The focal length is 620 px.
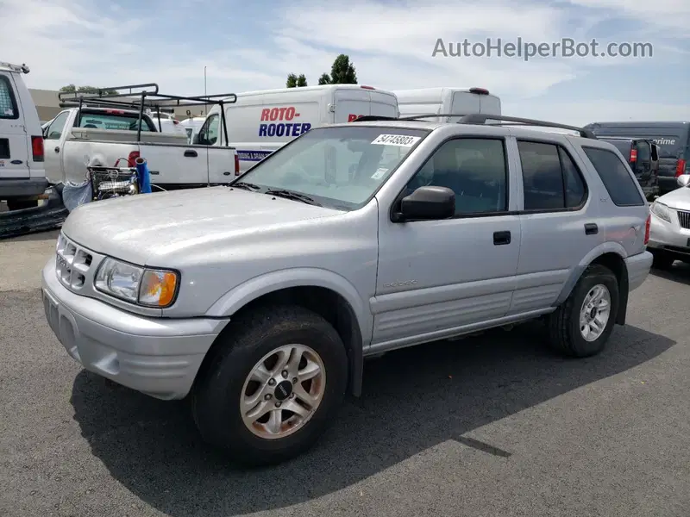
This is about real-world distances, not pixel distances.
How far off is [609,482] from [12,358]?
3.78 meters

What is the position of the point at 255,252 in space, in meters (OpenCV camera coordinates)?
(-0.43, -0.03, 2.95)

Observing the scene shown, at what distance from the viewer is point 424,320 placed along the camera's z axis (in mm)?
3760

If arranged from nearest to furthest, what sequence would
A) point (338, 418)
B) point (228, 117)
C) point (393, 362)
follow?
point (338, 418) < point (393, 362) < point (228, 117)

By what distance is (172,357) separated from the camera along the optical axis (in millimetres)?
2729

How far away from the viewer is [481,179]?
162 inches

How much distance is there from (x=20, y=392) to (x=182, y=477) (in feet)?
4.60

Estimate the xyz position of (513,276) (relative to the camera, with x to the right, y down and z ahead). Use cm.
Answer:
(115, 12, 420)

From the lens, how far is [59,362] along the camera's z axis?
416 centimetres

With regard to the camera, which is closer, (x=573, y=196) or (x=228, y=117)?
(x=573, y=196)

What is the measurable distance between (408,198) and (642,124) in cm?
1880

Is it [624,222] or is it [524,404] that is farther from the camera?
[624,222]

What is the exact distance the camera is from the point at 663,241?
8320 millimetres

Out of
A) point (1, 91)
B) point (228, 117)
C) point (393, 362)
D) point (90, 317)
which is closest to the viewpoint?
point (90, 317)

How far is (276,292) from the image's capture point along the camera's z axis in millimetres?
3162

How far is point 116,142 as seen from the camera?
29.0 feet

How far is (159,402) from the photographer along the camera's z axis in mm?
3686

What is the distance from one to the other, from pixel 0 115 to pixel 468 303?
7333 mm

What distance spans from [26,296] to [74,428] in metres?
2.73

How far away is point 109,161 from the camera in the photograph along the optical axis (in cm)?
892

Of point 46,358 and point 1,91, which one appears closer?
point 46,358

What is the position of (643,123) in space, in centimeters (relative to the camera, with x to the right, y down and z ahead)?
(940, -424, 1944)

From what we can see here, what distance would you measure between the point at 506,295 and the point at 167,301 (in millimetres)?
2394
